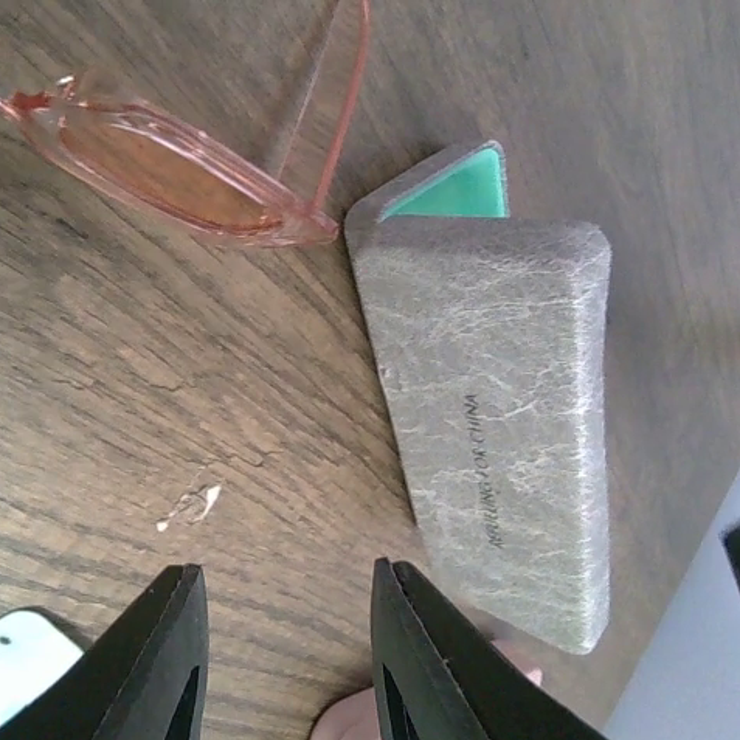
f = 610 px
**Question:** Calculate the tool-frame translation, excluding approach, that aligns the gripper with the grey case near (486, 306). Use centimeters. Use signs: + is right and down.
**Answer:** +5.2, -2.1

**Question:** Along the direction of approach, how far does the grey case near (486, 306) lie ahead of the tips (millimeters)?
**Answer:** 81

